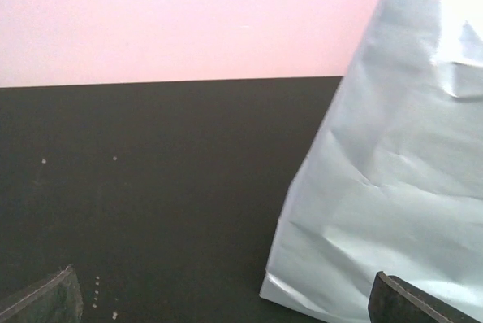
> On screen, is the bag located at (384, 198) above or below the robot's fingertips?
The bag located at (384, 198) appears above the robot's fingertips in the picture.
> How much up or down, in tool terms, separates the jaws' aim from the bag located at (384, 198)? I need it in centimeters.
It's 0.7 cm up.
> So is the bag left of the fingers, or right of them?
Easy: right.
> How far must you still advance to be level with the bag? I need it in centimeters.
Roughly 4.8 cm ahead of the tips.
